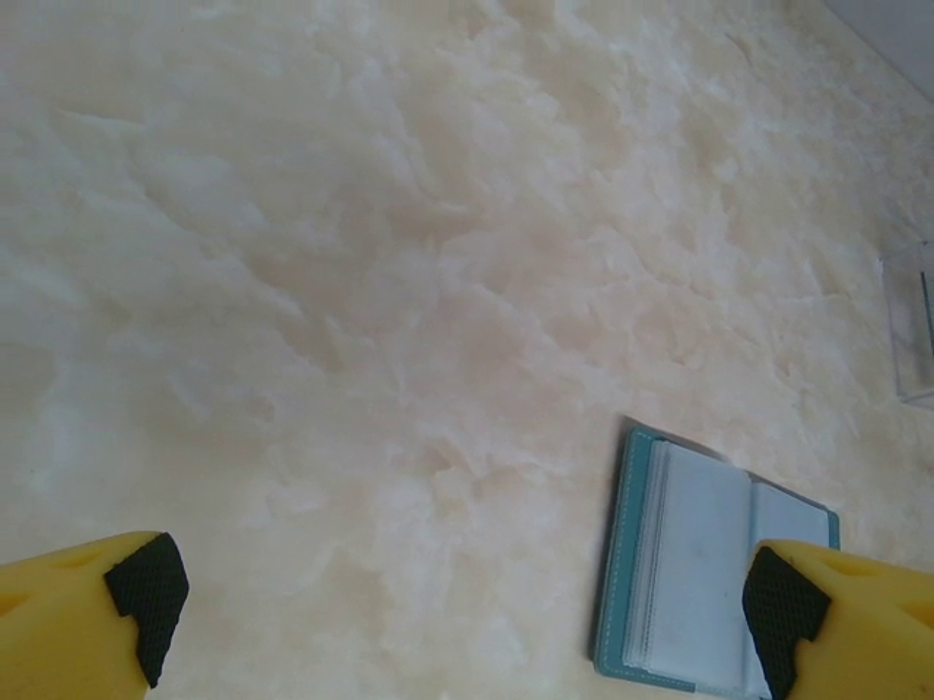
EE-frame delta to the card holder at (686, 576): right: 97 mm, down: 122 mm and forward: 110 mm
